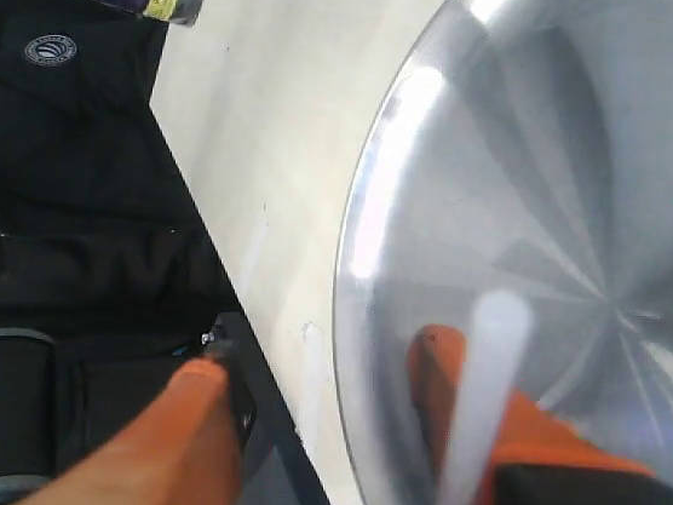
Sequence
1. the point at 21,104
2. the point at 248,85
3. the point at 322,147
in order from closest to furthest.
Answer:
the point at 322,147, the point at 248,85, the point at 21,104

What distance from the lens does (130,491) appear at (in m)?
0.068

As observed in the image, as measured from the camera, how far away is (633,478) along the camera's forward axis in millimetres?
74

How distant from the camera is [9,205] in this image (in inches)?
35.95

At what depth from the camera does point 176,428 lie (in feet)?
0.274

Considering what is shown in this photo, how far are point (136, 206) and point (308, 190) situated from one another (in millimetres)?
721

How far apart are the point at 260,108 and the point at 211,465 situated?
1.118ft

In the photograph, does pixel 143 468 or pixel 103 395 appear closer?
pixel 143 468

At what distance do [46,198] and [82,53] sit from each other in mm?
245

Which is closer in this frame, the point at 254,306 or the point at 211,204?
the point at 254,306

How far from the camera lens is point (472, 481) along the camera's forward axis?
3.78 inches

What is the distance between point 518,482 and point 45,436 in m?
0.332

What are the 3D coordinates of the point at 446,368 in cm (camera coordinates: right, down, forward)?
(1.9, 2.0, 10.7)

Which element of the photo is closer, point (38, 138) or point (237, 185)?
point (237, 185)

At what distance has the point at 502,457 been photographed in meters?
0.082

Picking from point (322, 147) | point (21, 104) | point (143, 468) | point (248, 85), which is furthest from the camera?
point (21, 104)

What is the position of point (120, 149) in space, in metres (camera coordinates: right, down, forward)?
(-0.357, -0.170, 0.976)

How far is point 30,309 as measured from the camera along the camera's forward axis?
36.78 inches

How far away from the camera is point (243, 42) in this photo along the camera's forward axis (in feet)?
1.525

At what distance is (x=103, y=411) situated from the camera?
35.9 cm

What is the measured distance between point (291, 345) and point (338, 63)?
15.6 centimetres

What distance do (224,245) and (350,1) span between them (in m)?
0.219

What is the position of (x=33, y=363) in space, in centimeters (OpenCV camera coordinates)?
(-18.4, 6.7, 36.6)
